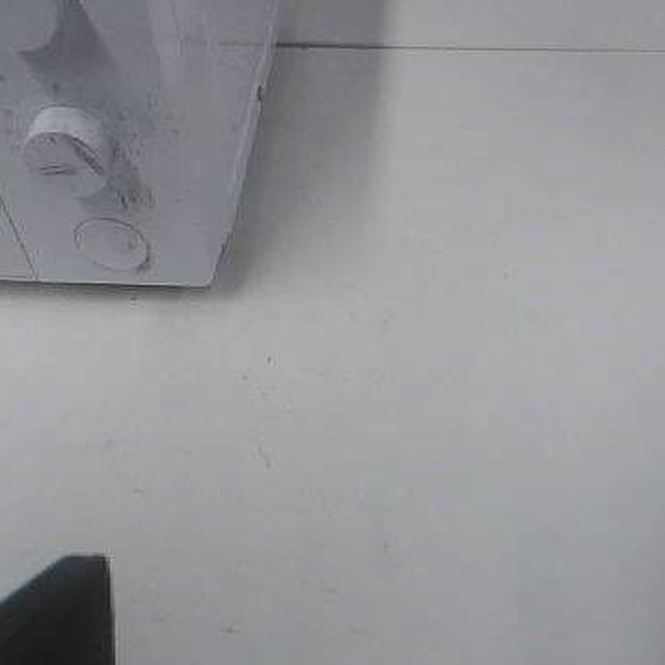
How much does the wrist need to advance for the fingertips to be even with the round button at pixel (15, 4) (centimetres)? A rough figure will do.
27 centimetres
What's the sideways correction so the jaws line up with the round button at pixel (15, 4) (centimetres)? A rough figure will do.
Left by 13 centimetres
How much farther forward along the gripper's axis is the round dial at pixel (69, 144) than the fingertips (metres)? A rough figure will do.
0.30 metres
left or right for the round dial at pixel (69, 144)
Left
